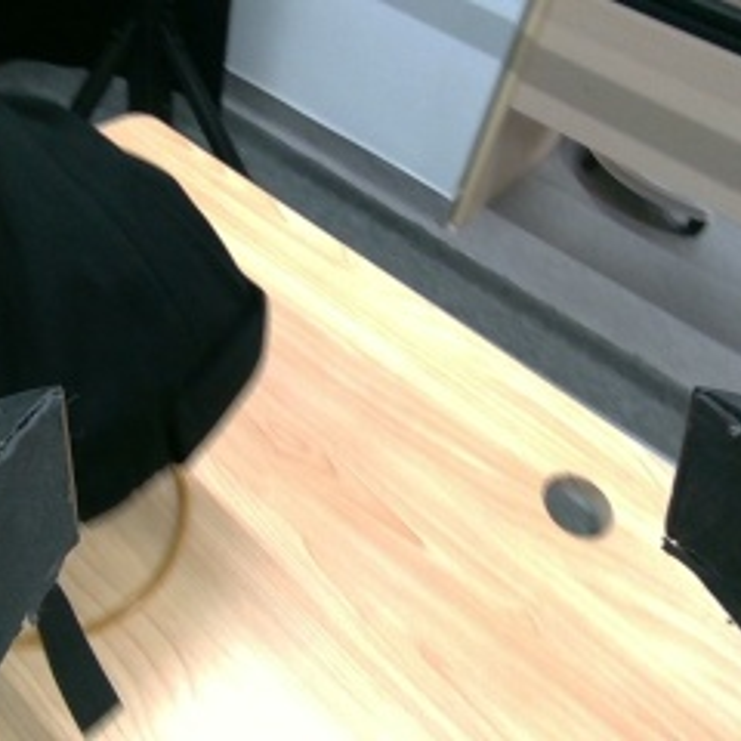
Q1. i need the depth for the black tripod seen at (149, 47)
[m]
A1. approx. 1.509 meters

